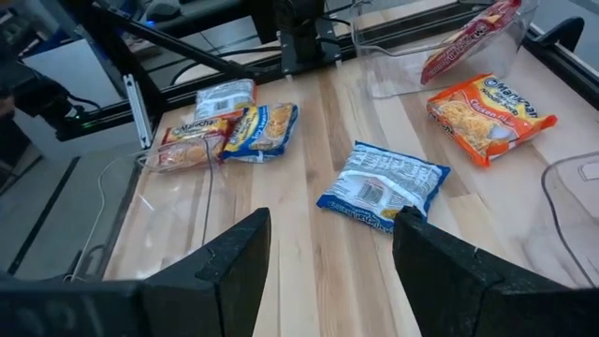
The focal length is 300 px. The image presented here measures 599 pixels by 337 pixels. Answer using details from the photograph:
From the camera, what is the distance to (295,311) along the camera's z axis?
34.2 centimetres

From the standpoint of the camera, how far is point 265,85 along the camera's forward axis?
2.181ft

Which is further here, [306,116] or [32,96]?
[32,96]

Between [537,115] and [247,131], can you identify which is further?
[247,131]

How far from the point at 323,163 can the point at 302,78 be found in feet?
0.828

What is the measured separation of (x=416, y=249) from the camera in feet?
0.282

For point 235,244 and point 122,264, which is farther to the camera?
point 122,264

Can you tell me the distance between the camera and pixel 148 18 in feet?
3.171

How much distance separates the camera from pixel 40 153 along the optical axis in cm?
263.5

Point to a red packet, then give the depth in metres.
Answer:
(473,35), 0.430 metres

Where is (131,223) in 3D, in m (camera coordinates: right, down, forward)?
(-0.286, 0.085, 0.504)

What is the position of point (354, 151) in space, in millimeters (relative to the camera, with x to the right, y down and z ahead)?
(72, -30, 431)

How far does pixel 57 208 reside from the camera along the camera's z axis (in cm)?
209.5

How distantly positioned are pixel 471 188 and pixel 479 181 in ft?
0.052

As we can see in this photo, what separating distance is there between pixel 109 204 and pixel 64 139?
0.356 meters

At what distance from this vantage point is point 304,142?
0.516 metres

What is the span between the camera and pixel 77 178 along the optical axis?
2.270 m

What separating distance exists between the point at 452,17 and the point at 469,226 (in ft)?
1.538
